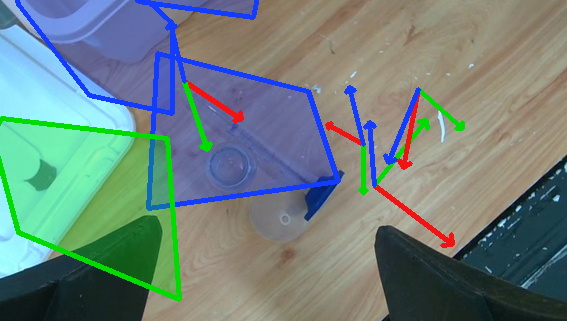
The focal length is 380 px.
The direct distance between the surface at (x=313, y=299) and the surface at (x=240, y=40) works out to 0.277 meters.
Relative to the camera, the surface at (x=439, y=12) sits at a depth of 0.409 meters.
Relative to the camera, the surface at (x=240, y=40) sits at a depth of 0.394 meters.
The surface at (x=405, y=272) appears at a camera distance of 0.116 meters.
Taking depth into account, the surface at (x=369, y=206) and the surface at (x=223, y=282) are 0.169 meters apart.
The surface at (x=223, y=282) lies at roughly 0.376 meters from the camera.
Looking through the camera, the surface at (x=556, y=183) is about 0.404 meters away.
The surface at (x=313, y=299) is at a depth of 0.380 meters.
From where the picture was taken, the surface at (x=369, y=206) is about 0.390 meters away.
